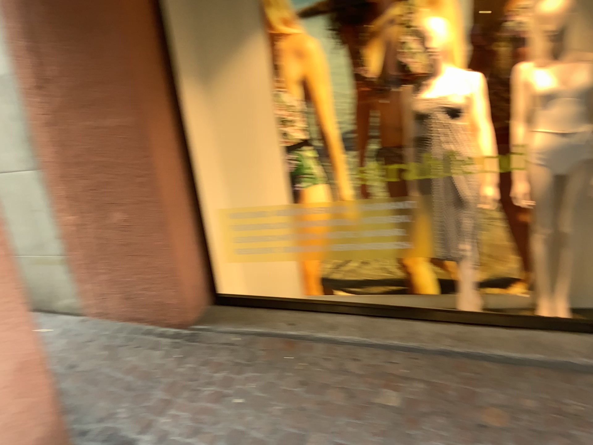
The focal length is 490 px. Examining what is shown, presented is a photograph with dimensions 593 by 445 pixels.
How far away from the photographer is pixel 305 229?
2.61m

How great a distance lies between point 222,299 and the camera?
3.00m

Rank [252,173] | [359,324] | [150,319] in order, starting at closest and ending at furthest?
[359,324]
[150,319]
[252,173]

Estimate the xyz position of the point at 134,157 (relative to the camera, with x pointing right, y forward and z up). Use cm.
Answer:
(-78, 244, 32)

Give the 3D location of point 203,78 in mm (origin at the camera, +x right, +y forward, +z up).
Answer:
(-581, 3260, 955)

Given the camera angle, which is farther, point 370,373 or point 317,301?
point 317,301

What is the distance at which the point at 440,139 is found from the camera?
8.72ft

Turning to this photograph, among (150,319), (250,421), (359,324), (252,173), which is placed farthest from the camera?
(252,173)

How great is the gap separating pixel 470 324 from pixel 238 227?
4.29ft

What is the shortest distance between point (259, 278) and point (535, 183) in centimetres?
188

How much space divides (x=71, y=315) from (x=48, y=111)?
1.19 m

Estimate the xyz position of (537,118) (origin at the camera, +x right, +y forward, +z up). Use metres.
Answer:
(1.26, 2.52, 0.54)

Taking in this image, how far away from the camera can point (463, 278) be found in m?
3.20

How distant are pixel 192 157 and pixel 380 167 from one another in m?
1.25

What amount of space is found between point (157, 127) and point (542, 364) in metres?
2.20

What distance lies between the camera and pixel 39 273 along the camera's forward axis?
2.85m

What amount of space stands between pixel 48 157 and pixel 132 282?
0.78 meters

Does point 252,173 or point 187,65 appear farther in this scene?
point 252,173

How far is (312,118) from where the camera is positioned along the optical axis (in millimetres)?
3131

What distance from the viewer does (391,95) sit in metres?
2.88

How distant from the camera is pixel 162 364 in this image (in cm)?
243

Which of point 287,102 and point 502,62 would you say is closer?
point 502,62

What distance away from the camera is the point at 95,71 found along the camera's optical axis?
233cm
